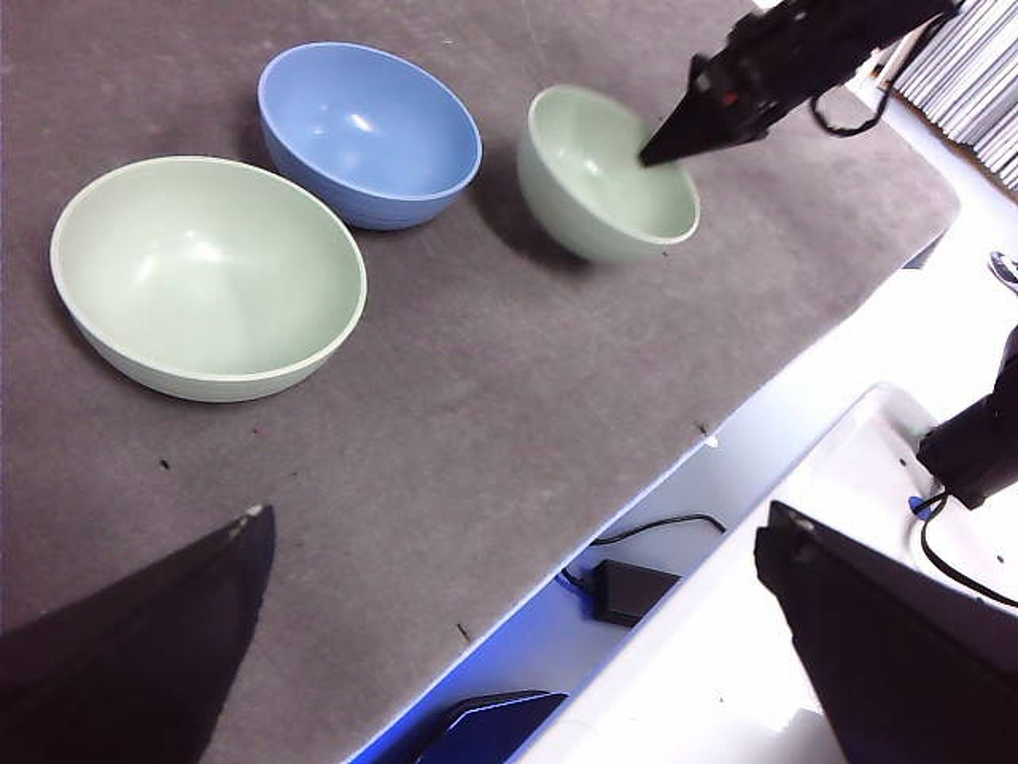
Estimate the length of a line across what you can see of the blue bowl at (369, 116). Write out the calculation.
Physical size ≈ 13.7 cm
Opposite edges: (272, 60), (454, 198)
Apparent size = sqrt((454 - 272)^2 + (198 - 60)^2) = 228 px
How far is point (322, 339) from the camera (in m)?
0.36
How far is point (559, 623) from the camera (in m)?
1.25
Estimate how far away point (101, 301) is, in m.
0.34
